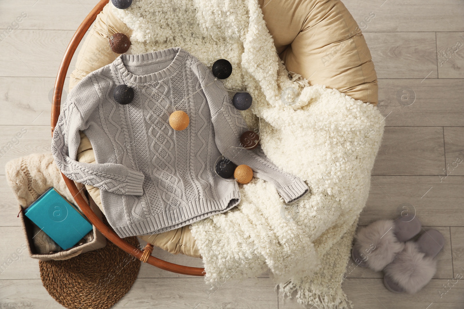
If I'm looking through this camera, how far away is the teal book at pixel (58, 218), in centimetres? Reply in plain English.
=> In camera coordinates, the teal book at pixel (58, 218) has a depth of 147.1 cm.
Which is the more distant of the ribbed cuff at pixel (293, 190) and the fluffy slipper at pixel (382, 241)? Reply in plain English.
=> Between the ribbed cuff at pixel (293, 190) and the fluffy slipper at pixel (382, 241), the more distant from the lens is the fluffy slipper.
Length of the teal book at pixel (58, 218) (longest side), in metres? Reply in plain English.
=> In the real world, the longest dimension of the teal book at pixel (58, 218) is about 0.215 m.
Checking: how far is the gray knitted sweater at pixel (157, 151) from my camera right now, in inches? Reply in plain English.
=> From the viewpoint of this photo, the gray knitted sweater at pixel (157, 151) is 54.4 in away.
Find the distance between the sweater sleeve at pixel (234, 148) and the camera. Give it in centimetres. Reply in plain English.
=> The sweater sleeve at pixel (234, 148) is at a depth of 145.5 cm.
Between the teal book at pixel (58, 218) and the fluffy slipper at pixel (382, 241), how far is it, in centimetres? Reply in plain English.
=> Between the fluffy slipper at pixel (382, 241) and the teal book at pixel (58, 218), the distance is 120.1 cm.
